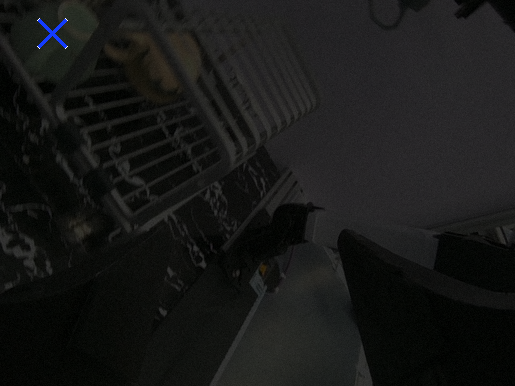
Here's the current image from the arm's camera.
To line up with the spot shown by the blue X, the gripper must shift left.
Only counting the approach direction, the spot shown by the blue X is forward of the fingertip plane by 262 millimetres.
